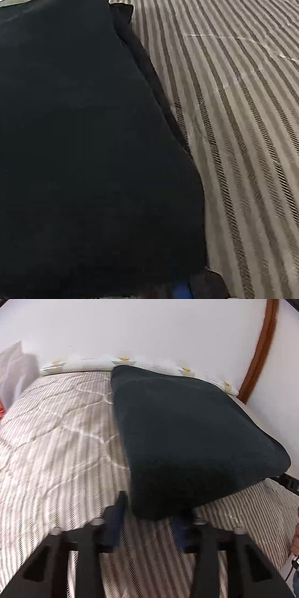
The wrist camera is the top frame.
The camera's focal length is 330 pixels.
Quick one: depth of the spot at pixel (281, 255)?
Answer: ~11.2cm
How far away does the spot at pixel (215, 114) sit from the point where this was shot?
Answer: ~18.0cm
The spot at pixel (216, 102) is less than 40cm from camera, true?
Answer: Yep
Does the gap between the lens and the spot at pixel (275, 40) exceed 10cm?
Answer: Yep
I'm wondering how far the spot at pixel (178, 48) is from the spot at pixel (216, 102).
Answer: ~7.9cm
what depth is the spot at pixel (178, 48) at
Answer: ~24.5cm
